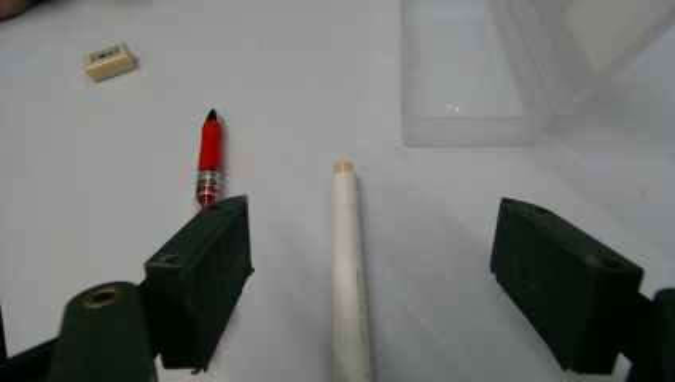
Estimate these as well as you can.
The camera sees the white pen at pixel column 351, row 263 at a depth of 14 centimetres.
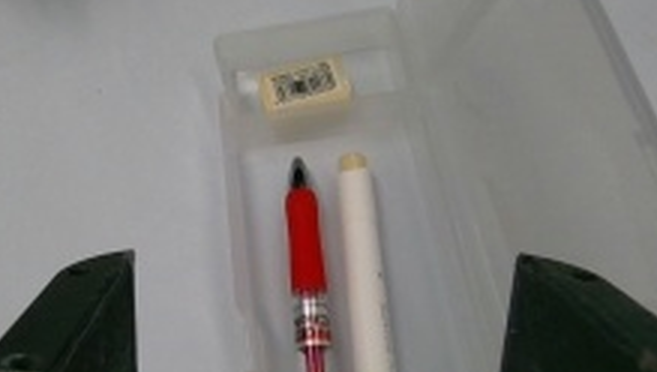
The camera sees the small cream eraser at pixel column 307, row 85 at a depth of 26 centimetres.
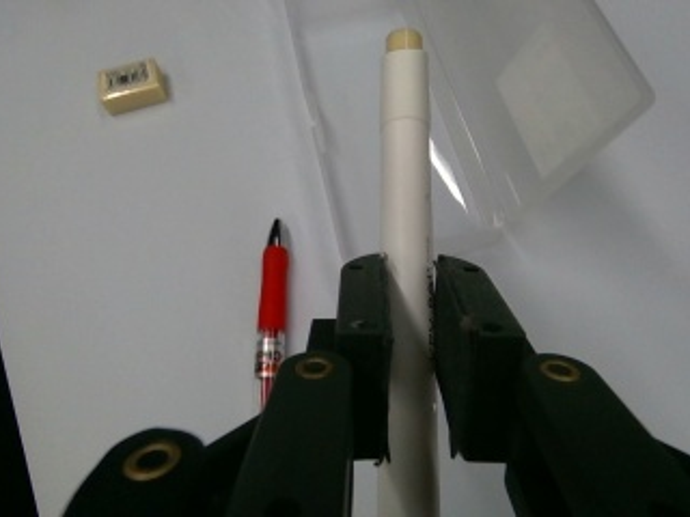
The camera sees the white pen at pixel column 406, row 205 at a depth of 9 centimetres.
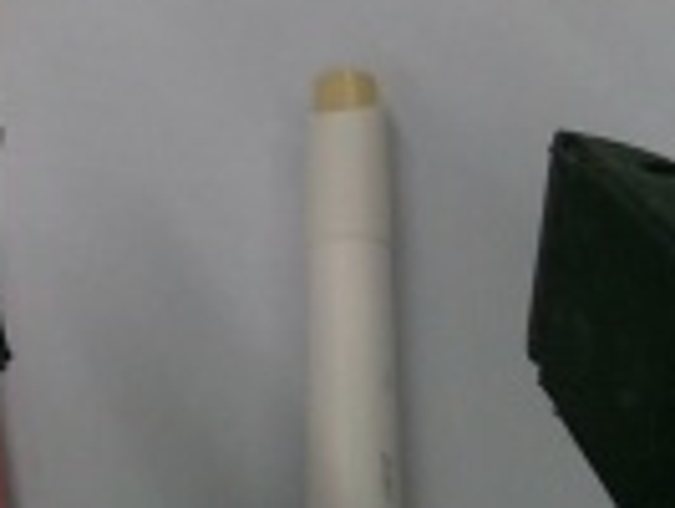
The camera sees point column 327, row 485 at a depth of 16 centimetres.
